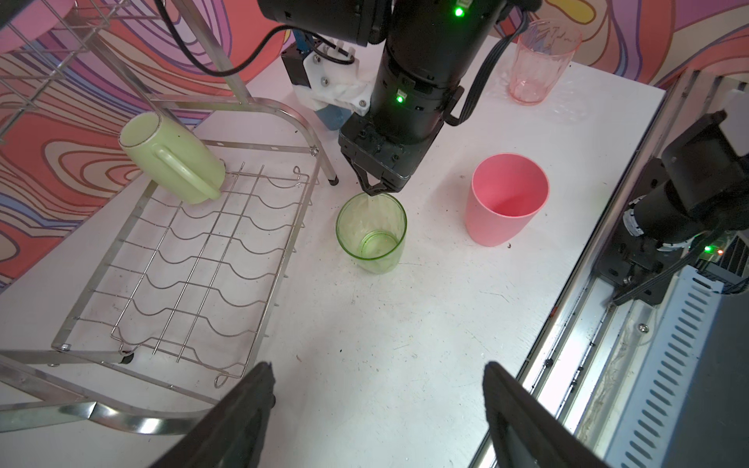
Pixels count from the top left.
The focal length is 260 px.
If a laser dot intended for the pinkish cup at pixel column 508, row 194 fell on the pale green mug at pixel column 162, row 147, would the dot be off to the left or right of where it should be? left
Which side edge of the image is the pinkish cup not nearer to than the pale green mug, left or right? left
